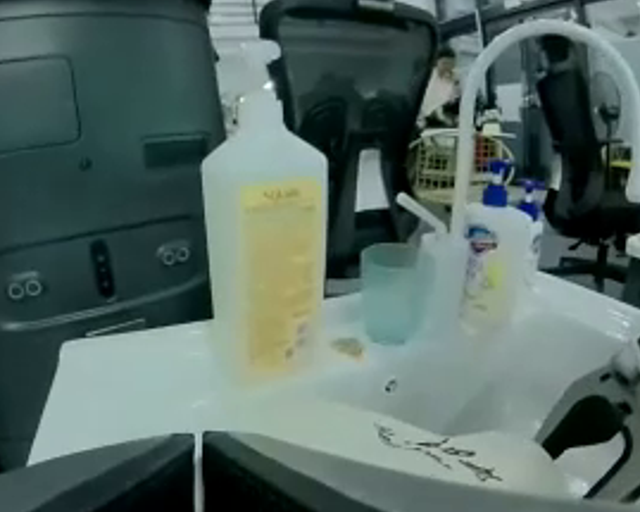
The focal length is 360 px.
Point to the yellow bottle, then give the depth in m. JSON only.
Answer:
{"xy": [265, 244], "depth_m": 0.287}

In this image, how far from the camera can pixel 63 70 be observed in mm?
357

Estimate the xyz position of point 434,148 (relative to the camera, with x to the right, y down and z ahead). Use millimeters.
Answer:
(848, -762, 2659)

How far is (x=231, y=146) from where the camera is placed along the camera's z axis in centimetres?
27.3

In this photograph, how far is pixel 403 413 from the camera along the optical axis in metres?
0.41

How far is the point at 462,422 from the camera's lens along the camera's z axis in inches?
17.96

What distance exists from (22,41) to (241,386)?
503 millimetres

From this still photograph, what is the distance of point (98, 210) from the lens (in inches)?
16.84

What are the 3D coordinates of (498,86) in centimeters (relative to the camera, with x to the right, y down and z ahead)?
(250.9, -221.5, 472.7)

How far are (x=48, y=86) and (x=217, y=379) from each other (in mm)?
426

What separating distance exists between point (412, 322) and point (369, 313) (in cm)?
5.3

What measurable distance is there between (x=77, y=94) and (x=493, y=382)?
663 millimetres

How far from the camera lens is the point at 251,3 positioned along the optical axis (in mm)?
4893

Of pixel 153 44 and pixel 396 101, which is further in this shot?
pixel 396 101

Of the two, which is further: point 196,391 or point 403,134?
point 403,134

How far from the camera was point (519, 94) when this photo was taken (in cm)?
437.1

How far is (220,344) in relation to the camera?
343mm

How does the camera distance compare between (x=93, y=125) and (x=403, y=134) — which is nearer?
(x=93, y=125)
